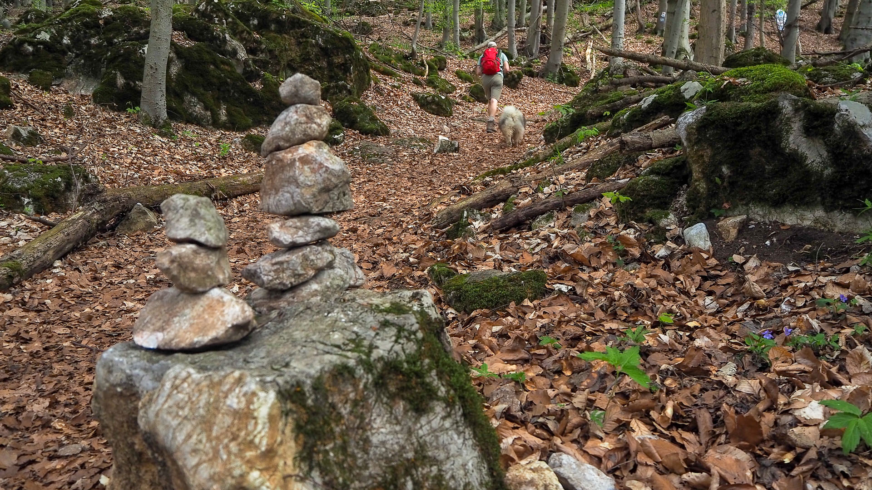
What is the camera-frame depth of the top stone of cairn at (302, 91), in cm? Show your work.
Edge pixels: (278, 89), (321, 89)
True span parallel to the image plane ~ 27.3 cm
Span in the image = 321 - 278 = 43 px
Focal length ~ 500 px
Distance = focal length * true span / span in the image = 500 * 27.3 / 43 = 317.4 cm
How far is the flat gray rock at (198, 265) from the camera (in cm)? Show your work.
Edge pixels: (157, 268), (230, 268)
True span parallel to the image plane ~ 36.3 cm
Span in the image = 230 - 157 = 73 px
Distance = focal length * true span / span in the image = 500 * 36.3 / 73 = 248.6 cm
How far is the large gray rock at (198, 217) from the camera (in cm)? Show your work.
Edge pixels: (165, 231), (227, 231)
True span parallel to the image plane ~ 31.1 cm
Span in the image = 227 - 165 = 62 px
Distance = focal length * true span / span in the image = 500 * 31.1 / 62 = 250.8 cm
